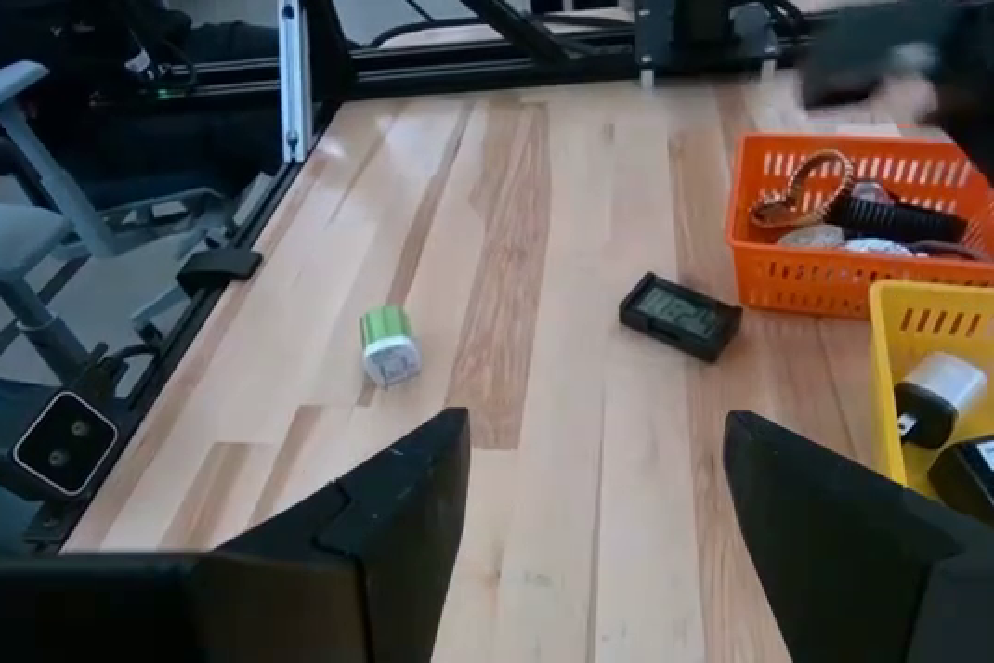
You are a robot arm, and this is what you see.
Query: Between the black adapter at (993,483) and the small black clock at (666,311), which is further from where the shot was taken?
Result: The small black clock
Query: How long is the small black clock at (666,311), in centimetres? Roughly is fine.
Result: 6cm
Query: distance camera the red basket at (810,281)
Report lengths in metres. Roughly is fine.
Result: 0.32m
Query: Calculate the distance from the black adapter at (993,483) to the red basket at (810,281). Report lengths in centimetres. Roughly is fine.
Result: 13cm
